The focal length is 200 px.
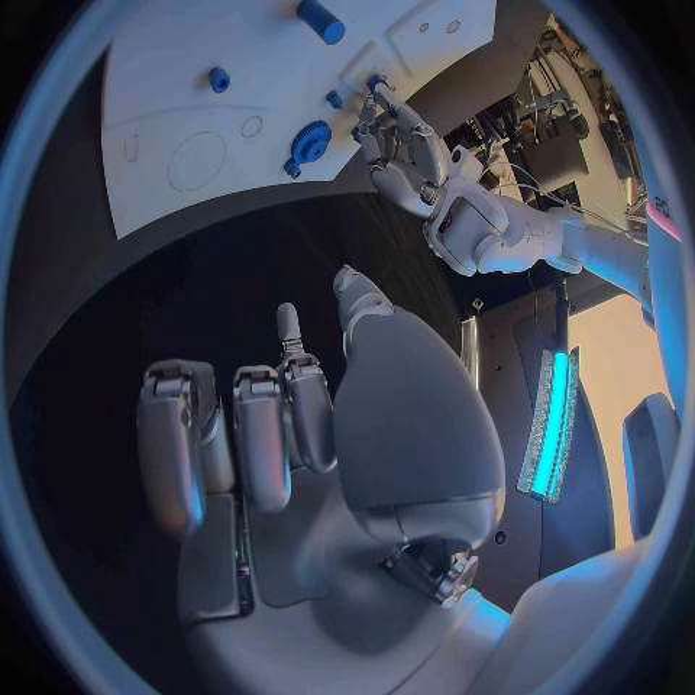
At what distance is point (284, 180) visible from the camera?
264 millimetres

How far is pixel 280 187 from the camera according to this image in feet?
0.90

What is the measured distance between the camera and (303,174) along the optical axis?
285 millimetres

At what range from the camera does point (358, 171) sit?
0.42 m

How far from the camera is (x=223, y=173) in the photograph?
166 millimetres

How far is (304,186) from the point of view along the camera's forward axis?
32.7 cm

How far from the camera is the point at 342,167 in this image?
0.34m

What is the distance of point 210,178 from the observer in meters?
0.16

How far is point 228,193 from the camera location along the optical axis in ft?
0.65

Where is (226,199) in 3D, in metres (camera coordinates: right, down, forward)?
(-0.155, -0.160, 0.206)
